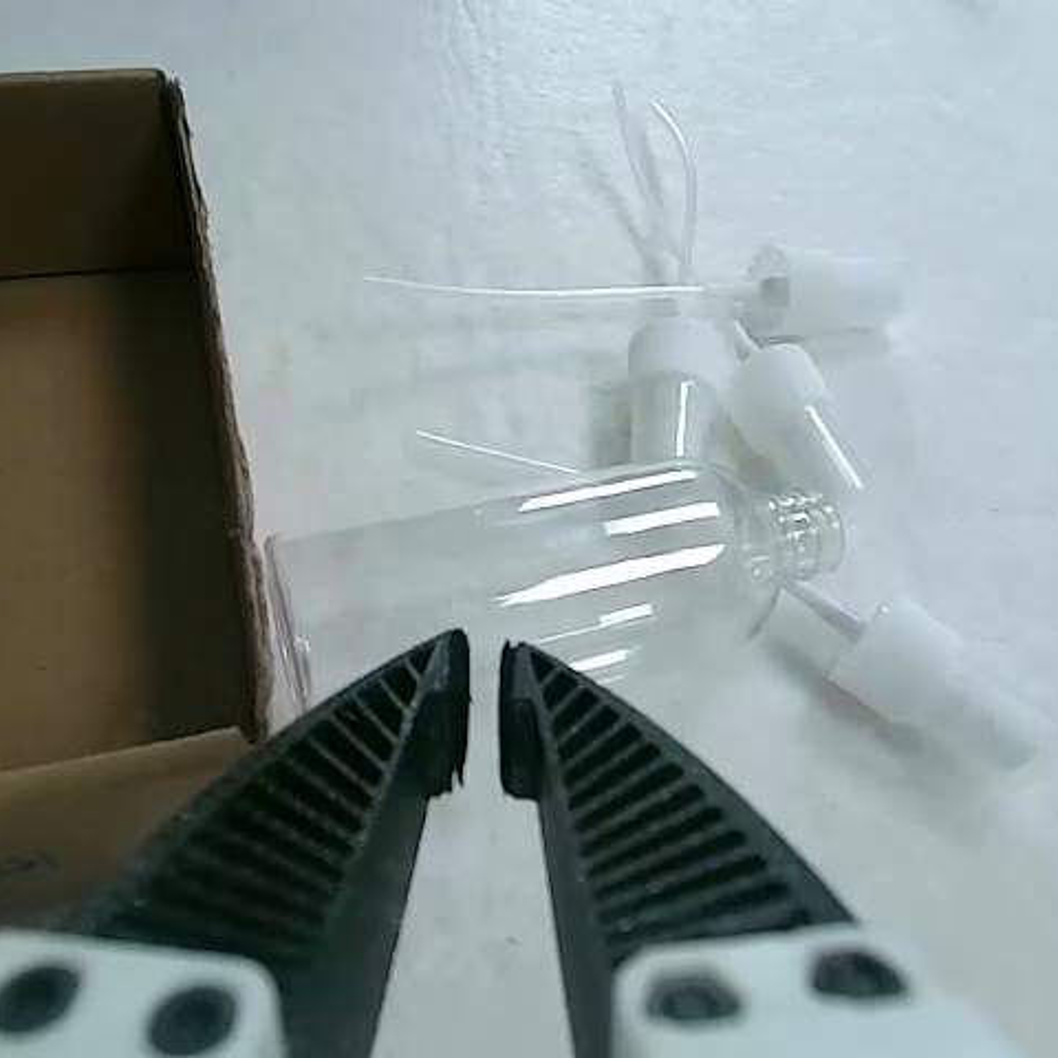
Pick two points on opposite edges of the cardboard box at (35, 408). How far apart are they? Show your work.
Real span ≈ 15.2 cm
Opposite edges: (35, 76), (35, 902)
Apparent span = 902 - 76 = 826 px
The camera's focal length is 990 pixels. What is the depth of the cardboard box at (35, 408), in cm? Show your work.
Depth = focal length · real span / apparent span = 990 · 15.2 / 826 = 18.2 cm
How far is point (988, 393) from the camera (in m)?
0.273
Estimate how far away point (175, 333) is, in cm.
23.9
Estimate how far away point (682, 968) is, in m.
0.074
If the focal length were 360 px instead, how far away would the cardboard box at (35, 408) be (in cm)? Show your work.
Depth = focal length · real span / apparent span = 360 · 15.2 / 826 = 6.6 cm
